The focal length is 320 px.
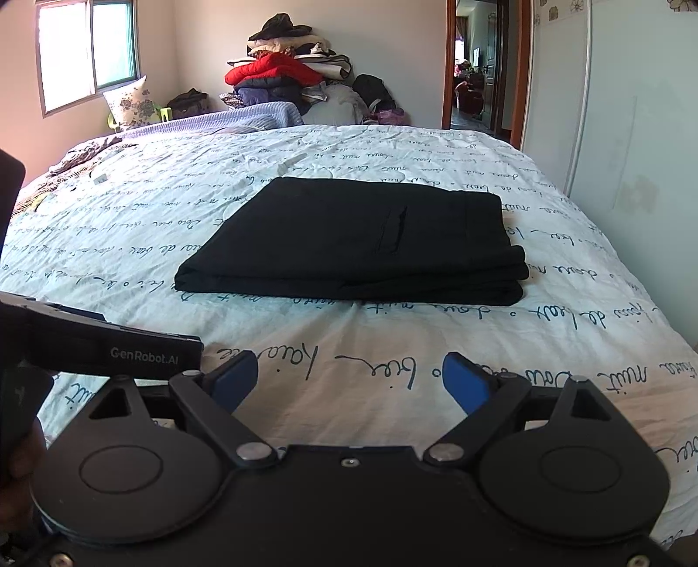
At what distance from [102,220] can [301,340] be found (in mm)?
445

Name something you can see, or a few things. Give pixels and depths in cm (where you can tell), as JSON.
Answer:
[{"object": "open doorway", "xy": [475, 65], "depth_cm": 356.3}, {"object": "white wardrobe", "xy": [611, 109]}, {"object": "floral pillow", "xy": [130, 104], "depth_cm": 183.4}]

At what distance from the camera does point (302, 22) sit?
205.6 cm

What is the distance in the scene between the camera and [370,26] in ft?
6.604

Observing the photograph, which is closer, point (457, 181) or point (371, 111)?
point (457, 181)

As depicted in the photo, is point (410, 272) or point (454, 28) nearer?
point (410, 272)

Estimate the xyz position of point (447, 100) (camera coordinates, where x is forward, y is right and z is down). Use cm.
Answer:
(230.8, 78.9, -152.5)

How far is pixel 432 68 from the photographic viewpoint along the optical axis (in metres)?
2.153

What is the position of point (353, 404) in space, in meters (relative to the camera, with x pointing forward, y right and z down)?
(0.161, 0.000, 0.063)

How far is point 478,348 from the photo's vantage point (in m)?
0.188

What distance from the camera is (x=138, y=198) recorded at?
1.499 feet

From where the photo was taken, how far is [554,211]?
344mm

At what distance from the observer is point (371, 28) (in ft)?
6.624

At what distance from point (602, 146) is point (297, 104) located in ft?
6.297

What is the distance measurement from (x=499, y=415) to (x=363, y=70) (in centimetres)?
284.0

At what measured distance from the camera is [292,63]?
1.837 meters

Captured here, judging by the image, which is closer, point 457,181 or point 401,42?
point 457,181

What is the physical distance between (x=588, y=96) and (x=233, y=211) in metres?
1.000
